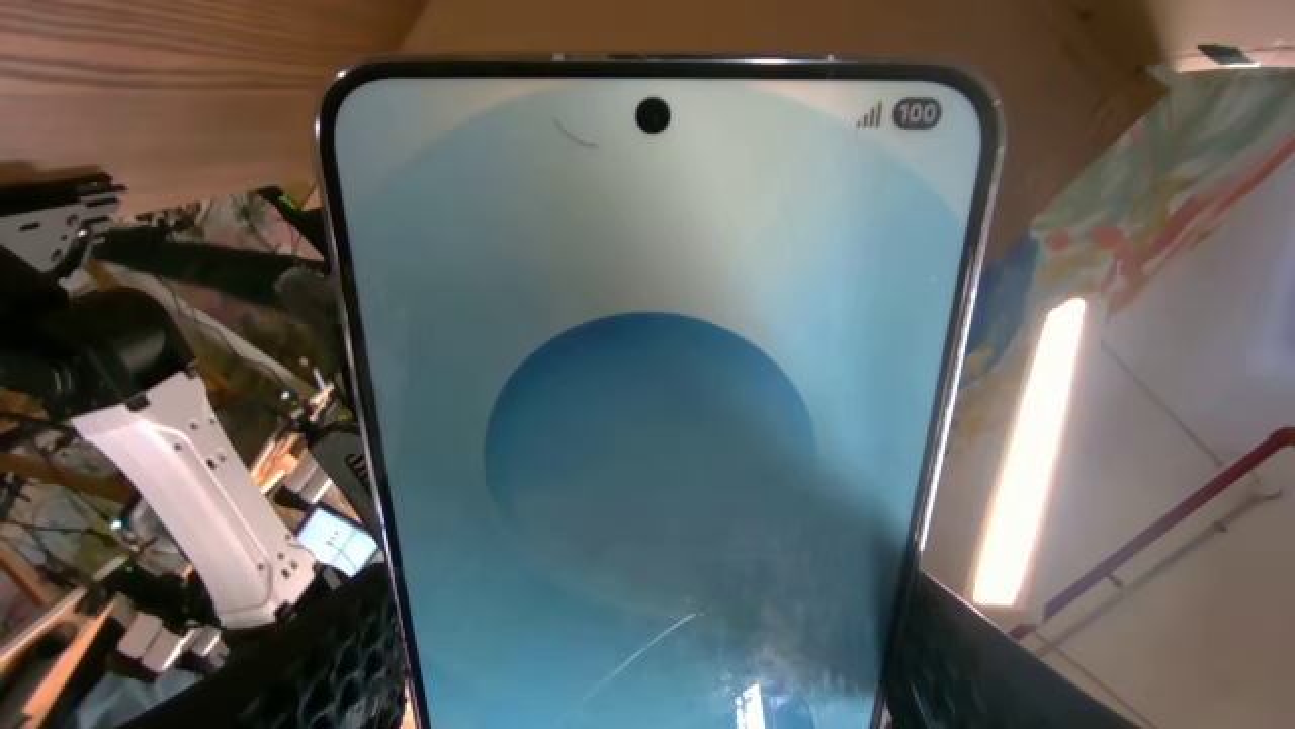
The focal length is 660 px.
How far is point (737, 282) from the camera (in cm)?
7.4
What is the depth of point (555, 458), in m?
0.082
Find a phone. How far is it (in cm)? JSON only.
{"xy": [658, 241], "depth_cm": 7.3}
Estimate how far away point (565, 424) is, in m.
0.080
